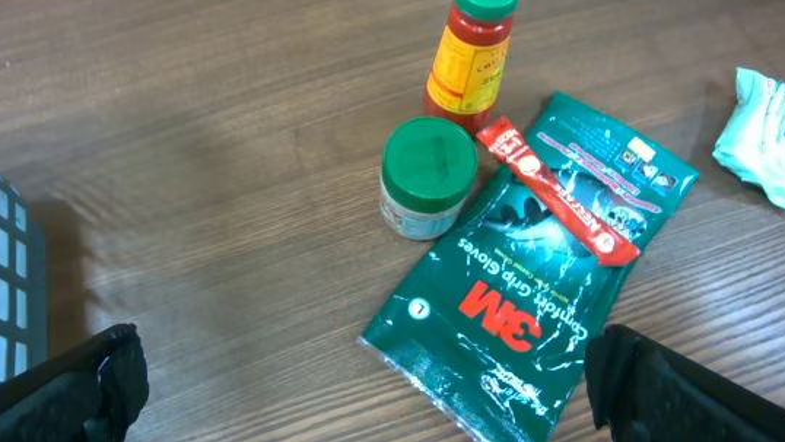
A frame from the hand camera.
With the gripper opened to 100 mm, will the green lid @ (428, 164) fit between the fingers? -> yes
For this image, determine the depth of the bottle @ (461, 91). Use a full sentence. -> Looking through the camera, the bottle @ (461, 91) is about 366 mm away.
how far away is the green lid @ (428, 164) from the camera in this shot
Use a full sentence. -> The green lid @ (428, 164) lies at roughly 325 mm from the camera.
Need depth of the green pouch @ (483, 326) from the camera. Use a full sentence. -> The distance between the camera and the green pouch @ (483, 326) comes out to 342 mm.
